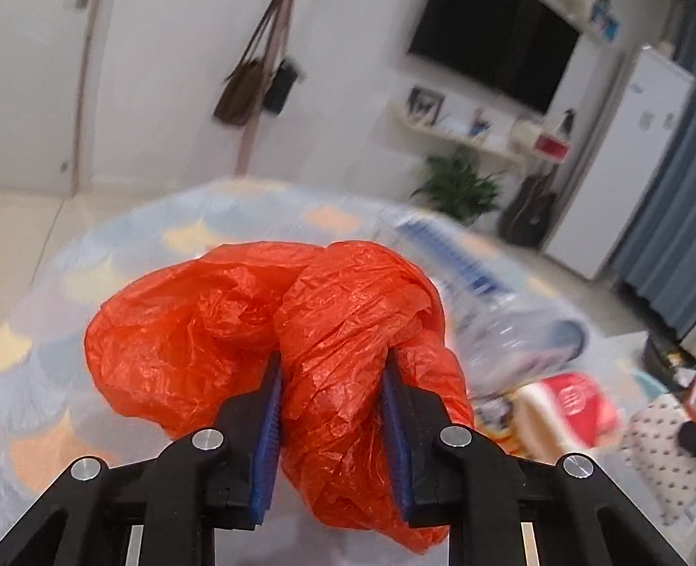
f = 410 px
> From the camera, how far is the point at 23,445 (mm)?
Approx. 144 mm
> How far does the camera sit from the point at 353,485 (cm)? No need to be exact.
Approx. 9 cm
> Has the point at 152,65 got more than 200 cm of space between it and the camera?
No
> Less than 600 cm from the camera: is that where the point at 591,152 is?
Yes
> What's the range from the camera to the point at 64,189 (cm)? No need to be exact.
Approx. 138 cm
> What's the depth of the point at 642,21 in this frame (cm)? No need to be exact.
Approx. 187 cm
